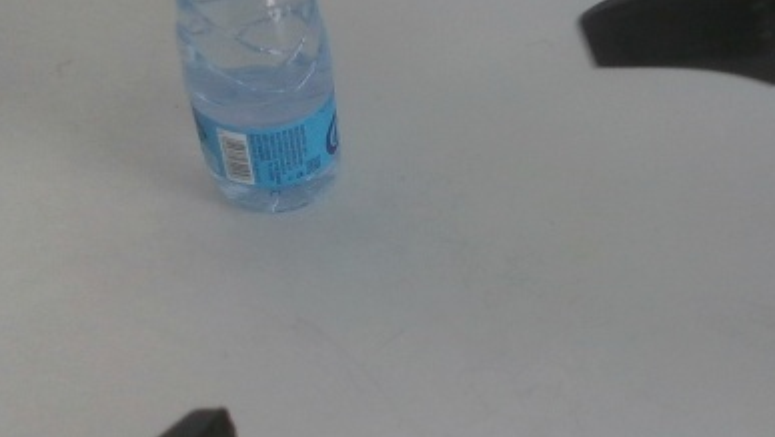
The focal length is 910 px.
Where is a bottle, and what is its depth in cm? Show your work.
Position in the image: (249, 21)
Opposite edges: (181, 48), (323, 25)
Apparent size = √((323 - 181)² + (48 - 25)²) = 144 px
True size ≈ 6.2 cm
Distance = focal length · true size / apparent size = 910 · 6.2 / 144 = 39.2 cm
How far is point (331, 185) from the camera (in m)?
0.469
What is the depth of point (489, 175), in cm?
47.9
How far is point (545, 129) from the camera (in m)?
0.507
